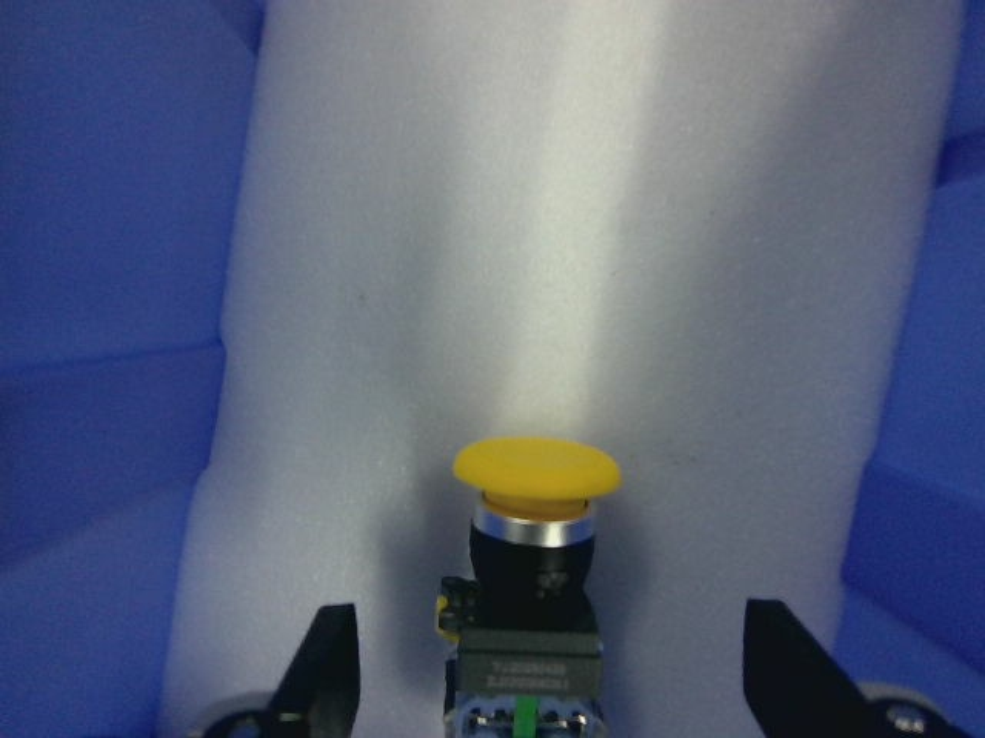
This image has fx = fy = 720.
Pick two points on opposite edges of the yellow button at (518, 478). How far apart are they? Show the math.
Real span: about 4.2 cm
Edges: (459, 478), (619, 478)
Apparent span = 619 - 459 = 160 px
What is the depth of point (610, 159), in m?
0.194
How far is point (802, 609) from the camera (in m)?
0.201
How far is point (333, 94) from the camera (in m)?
0.190
